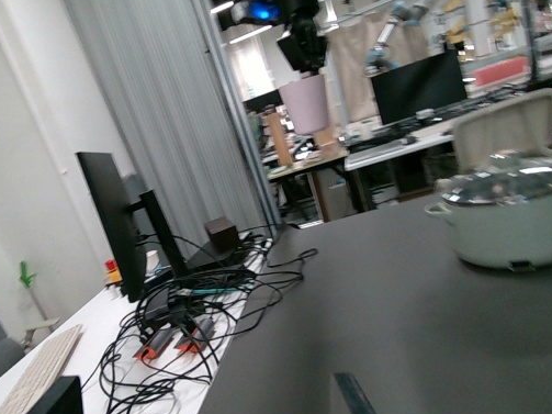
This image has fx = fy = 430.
Want the monitor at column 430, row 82 closer to the image centre? Push it from which side, left or right?
=> right
After a pan to centre the monitor that stops halfway, on which side of centre does the monitor remain, right or left?
=> right
